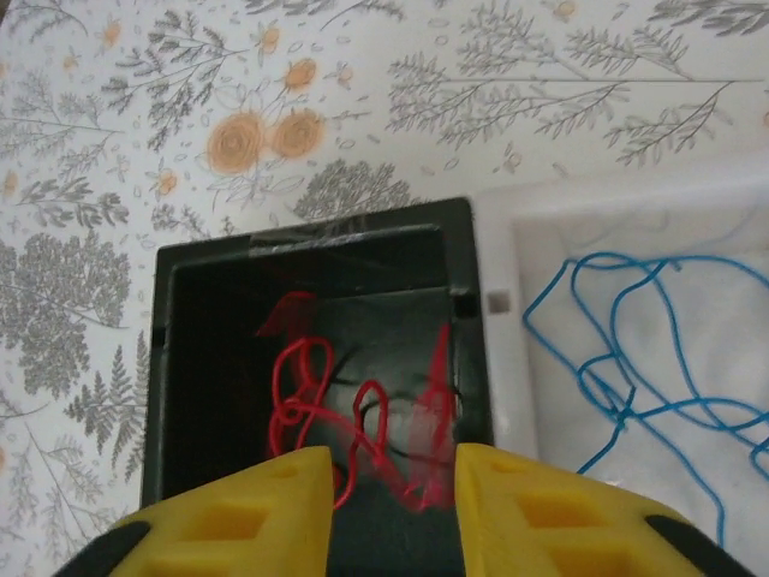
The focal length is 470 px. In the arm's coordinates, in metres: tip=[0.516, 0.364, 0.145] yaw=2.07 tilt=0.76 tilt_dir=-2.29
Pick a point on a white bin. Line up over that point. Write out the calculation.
White bin: pixel (505, 323)
Going straight down, the gripper lands at: (479, 437)
Offset right in the image ≈ 0.021 m
Offset up in the image ≈ 0.034 m
Image right, in the arm's axes = (cos(yaw), sin(yaw)) = (cos(2.07), sin(2.07)) = (-0.479, 0.878)
Image up, in the arm's axes = (-sin(yaw), cos(yaw)) = (-0.878, -0.479)
Move = offset right · image right + offset up · image up = 0.021 · (-0.479, 0.878) + 0.034 · (-0.878, -0.479) = (-0.040, 0.002) m
New position = tip + move = (0.516, 0.364) + (-0.040, 0.002) = (0.476, 0.366) m
Length of the move = √((-0.040)² + 0.002²) = 0.040 m
Already lined up (within 0.02 m)? 0.040 ≥ 0.02, so no
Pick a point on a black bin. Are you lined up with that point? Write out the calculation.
Black bin: pixel (192, 360)
Going straight down, the gripper lands at: (479, 437)
Offset right in the image ≈ -0.097 m
Offset up in the image ≈ 0.031 m
Image right, in the arm's axes = (cos(yaw), sin(yaw)) = (cos(2.07), sin(2.07)) = (-0.479, 0.878)
Image up, in the arm's axes = (-sin(yaw), cos(yaw)) = (-0.878, -0.479)
Move = offset right · image right + offset up · image up = -0.097 · (-0.479, 0.878) + 0.031 · (-0.878, -0.479) = (0.019, -0.100) m
New position = tip + move = (0.516, 0.364) + (0.019, -0.100) = (0.535, 0.264) m
Length of the move = √(0.019² + (-0.100)²) = 0.102 m
Lined up (within 0.02 m)? 0.102 ≥ 0.02, so no
